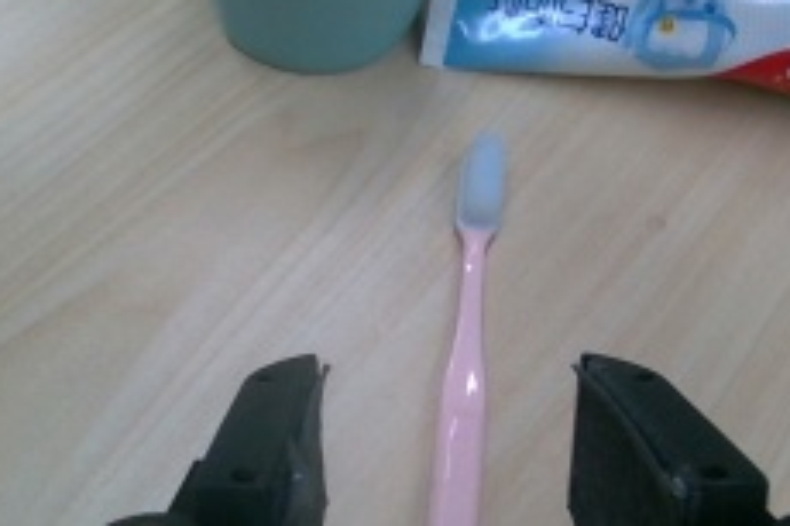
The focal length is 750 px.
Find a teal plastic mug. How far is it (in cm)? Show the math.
Pixel: (321, 12)
Edge pixels: (218, 13), (417, 13)
Apparent size = 417 − 218 = 199 px
Physical size ≈ 6.0 cm
Depth = focal length × physical size / apparent size = 750 × 6.0 / 199 = 22.6 cm
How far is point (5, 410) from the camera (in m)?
0.185
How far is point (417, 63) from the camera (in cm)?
23.8
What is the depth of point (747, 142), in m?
0.242
